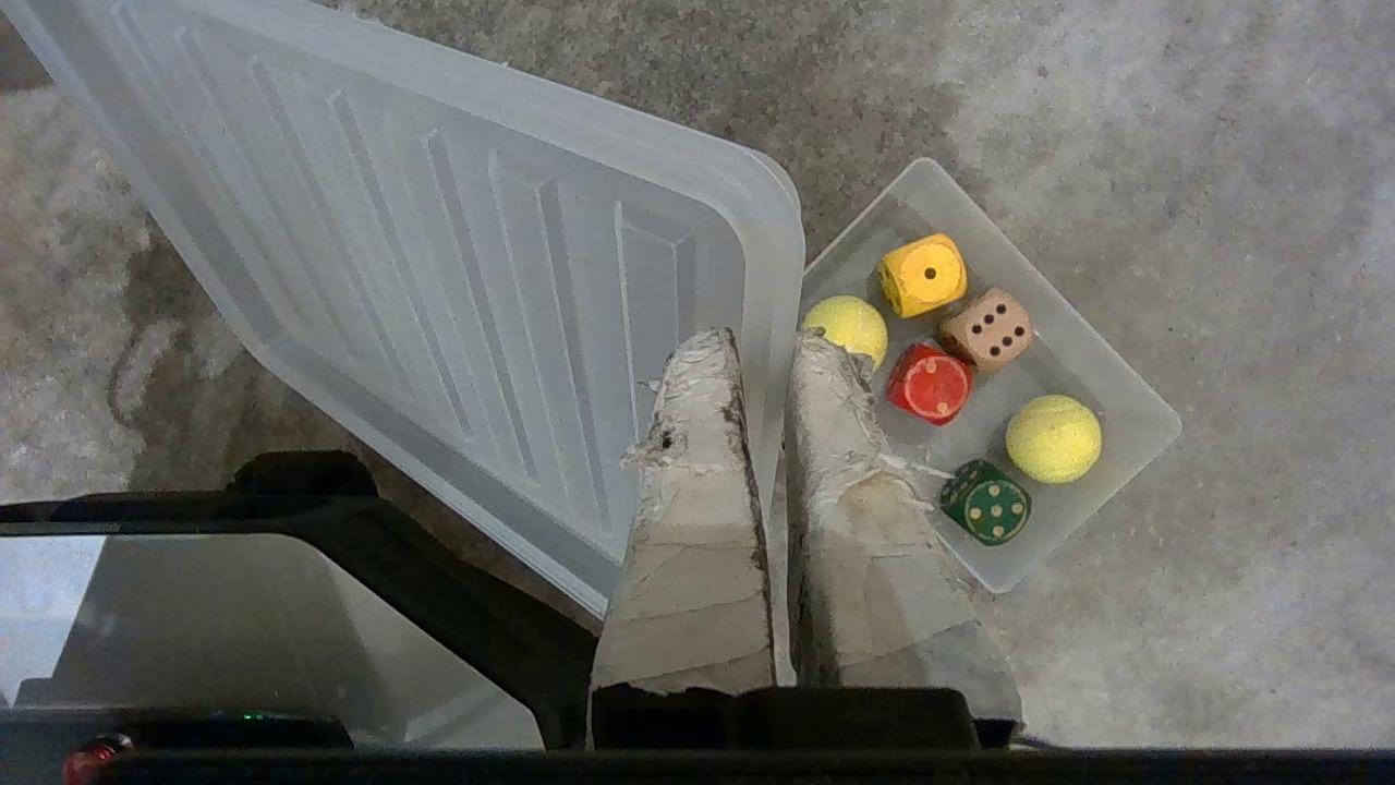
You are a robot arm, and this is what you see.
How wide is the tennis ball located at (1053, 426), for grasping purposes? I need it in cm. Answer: About 6.5 cm
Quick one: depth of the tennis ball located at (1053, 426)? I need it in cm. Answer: About 51.3 cm
